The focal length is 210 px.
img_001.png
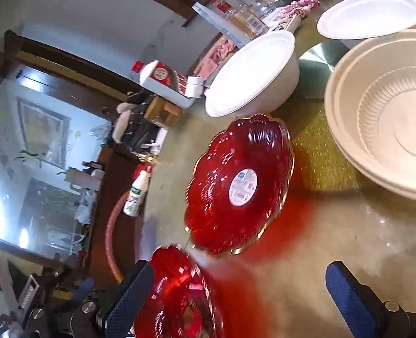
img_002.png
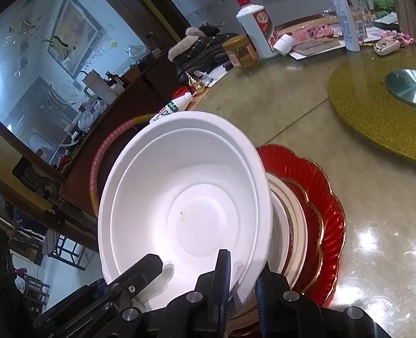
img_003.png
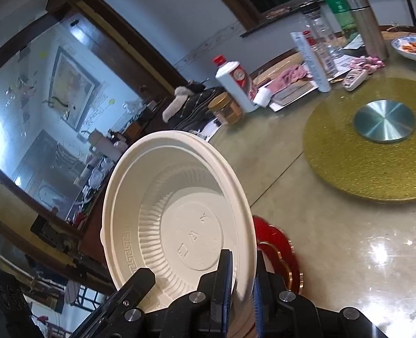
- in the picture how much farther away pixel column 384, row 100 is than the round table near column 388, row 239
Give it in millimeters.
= 102
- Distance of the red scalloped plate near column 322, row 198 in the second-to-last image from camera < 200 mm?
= yep
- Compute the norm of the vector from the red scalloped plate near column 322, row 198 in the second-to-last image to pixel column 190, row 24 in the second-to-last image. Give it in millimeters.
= 2080
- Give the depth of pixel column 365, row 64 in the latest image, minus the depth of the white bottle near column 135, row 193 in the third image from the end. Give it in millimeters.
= -254
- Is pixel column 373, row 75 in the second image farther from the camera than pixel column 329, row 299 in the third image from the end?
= yep
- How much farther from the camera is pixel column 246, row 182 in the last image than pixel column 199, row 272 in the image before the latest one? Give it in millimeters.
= 283
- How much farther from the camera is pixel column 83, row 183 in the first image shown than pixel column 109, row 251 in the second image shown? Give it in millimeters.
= 1066
